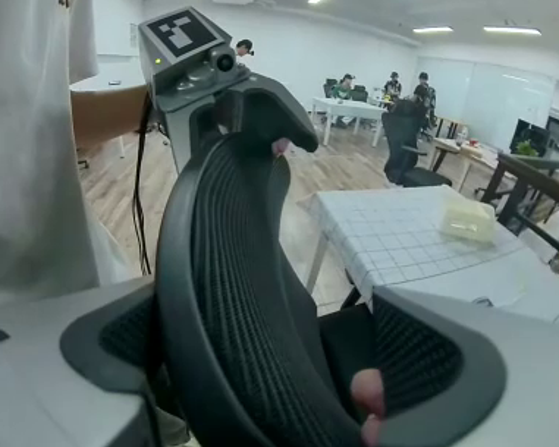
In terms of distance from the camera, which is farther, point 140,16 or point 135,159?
point 140,16

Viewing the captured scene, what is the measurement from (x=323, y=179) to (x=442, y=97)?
5.28 m

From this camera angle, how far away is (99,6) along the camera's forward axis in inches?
74.23

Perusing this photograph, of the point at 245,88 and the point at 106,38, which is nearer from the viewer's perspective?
the point at 245,88

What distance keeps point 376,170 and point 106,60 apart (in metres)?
5.11

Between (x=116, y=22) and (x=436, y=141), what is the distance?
567.7cm

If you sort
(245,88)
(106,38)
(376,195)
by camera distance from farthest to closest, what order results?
1. (106,38)
2. (376,195)
3. (245,88)

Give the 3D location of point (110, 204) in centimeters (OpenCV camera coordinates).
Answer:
(-161.2, -11.4, 181.5)

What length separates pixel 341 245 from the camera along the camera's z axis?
70.9cm

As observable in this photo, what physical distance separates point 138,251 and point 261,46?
5193 mm

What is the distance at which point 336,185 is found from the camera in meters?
2.52

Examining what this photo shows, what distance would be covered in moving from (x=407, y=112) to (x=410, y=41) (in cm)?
540.3

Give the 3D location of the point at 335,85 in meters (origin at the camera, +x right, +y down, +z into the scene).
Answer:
(1.399, -3.283, 4.583)

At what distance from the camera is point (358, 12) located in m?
3.84

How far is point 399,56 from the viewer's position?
4704 mm

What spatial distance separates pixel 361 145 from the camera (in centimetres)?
382.0

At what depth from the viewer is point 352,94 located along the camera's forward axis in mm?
4857

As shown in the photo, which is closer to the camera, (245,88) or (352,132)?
(245,88)

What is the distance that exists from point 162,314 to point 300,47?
237.39 inches

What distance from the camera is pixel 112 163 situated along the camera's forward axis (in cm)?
241.1

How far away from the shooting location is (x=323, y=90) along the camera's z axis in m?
4.93

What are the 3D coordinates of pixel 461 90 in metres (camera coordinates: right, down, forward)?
(4.813, -3.165, 4.093)

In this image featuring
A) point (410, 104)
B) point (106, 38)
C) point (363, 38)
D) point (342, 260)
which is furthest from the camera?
point (363, 38)
